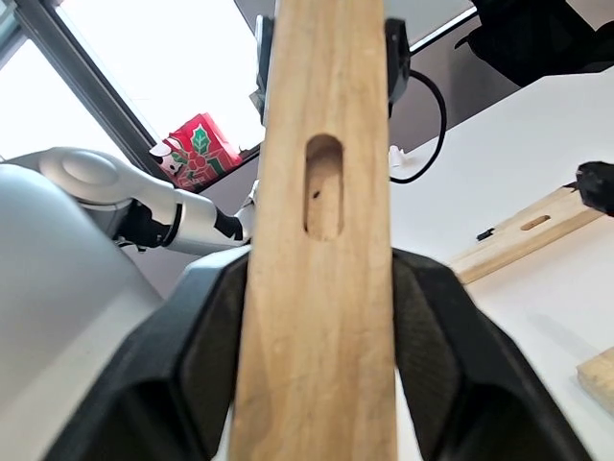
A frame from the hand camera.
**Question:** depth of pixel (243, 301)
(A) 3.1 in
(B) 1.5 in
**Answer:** (A) 3.1 in

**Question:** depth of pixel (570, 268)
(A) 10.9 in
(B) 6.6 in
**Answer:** (A) 10.9 in

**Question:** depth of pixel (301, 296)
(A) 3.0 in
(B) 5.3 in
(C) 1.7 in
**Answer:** (A) 3.0 in

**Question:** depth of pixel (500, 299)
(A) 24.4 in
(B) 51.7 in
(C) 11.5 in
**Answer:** (C) 11.5 in

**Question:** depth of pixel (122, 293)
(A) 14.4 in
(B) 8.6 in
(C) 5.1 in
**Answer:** (B) 8.6 in

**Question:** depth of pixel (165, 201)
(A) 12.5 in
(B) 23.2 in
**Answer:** (A) 12.5 in

